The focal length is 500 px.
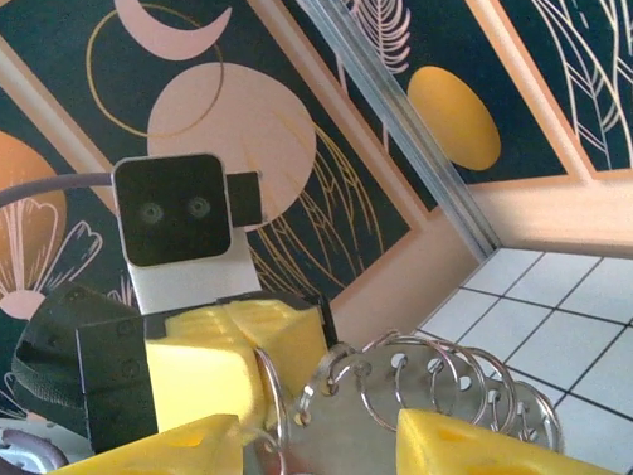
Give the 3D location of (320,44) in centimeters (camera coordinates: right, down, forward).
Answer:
(0.6, -30.1, 78.6)

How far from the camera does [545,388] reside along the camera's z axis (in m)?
0.524

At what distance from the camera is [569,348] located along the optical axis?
0.549 metres

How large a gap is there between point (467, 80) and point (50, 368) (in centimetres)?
60.4

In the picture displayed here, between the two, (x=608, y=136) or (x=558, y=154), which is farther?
(x=558, y=154)

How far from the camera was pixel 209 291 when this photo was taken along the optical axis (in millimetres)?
200

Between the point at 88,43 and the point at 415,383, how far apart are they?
0.719m

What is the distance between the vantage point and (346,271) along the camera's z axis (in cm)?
81.4

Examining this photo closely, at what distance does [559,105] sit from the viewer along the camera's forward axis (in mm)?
571

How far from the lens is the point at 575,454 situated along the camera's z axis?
0.439m

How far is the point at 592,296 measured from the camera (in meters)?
0.594

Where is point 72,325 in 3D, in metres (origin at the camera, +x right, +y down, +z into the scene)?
(-0.122, 0.044, 0.243)

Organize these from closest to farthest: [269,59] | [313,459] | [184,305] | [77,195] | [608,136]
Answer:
[313,459]
[184,305]
[608,136]
[77,195]
[269,59]

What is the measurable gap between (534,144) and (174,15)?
1.732ft

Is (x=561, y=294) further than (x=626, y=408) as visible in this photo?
Yes

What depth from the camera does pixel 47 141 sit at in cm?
66.9

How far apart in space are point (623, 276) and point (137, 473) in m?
0.647

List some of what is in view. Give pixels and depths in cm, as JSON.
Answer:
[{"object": "tiles", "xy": [623, 374], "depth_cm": 47.6}]
